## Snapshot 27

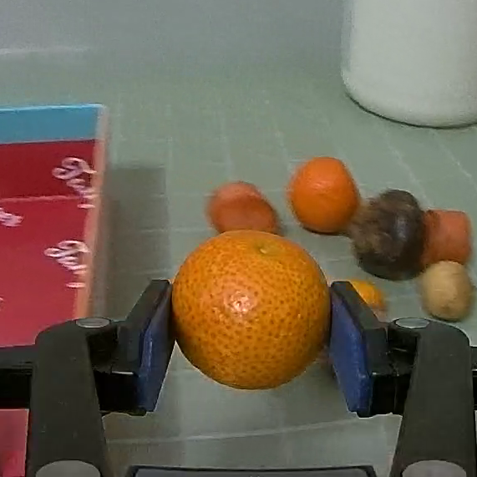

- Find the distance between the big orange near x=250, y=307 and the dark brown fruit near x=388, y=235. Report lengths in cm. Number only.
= 17.2
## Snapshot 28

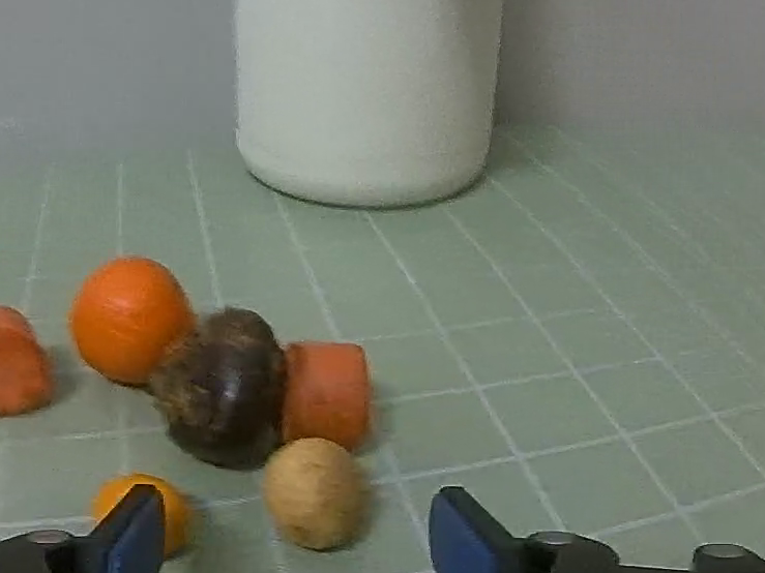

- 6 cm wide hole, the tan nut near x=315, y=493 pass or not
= Yes
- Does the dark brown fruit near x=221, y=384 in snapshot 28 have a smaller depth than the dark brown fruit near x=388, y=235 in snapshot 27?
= Yes
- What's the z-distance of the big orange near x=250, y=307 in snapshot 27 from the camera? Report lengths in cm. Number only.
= 12.3
